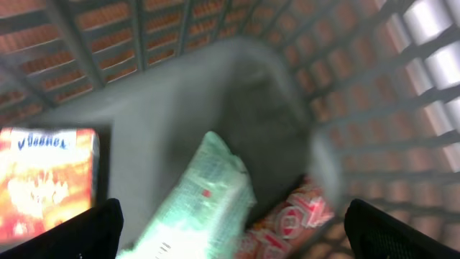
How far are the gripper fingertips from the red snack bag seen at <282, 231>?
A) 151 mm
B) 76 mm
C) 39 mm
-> A
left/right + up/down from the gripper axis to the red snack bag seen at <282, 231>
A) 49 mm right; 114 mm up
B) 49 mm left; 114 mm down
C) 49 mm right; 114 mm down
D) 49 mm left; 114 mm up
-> C
